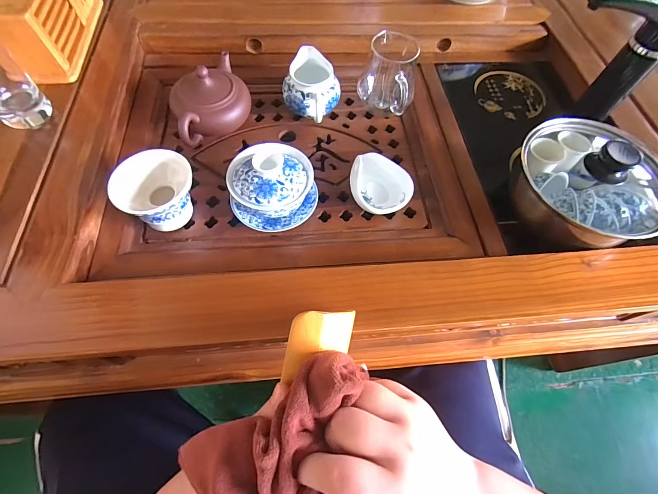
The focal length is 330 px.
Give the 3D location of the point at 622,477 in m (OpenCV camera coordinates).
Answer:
(0.843, 0.663, 0.947)

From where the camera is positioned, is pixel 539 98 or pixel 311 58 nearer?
pixel 311 58

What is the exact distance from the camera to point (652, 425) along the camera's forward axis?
100.1 centimetres

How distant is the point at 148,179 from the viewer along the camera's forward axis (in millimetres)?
364

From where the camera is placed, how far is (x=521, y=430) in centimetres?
101.2

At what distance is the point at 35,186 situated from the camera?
36.4 cm

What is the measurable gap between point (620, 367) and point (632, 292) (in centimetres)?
105.9

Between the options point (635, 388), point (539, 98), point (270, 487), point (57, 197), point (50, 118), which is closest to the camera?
point (270, 487)

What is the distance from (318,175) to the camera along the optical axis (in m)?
0.441

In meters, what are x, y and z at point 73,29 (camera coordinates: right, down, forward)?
(-0.358, -0.304, 0.460)

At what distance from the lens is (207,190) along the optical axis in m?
0.418

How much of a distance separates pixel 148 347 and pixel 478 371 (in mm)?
475

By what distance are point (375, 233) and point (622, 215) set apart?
252mm

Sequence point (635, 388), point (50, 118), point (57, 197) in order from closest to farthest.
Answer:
point (57, 197) → point (50, 118) → point (635, 388)

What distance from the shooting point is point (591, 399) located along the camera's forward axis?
100.7cm

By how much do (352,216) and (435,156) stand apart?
155 millimetres

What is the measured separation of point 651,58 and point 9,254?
0.722 metres

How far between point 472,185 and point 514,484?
32.0 cm

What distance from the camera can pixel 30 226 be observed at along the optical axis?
0.343 m

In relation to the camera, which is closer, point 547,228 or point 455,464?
point 455,464

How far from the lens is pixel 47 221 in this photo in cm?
34.1

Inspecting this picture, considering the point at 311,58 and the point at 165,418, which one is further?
the point at 165,418

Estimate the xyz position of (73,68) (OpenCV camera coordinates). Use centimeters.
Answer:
(-34.4, -24.0, 44.4)
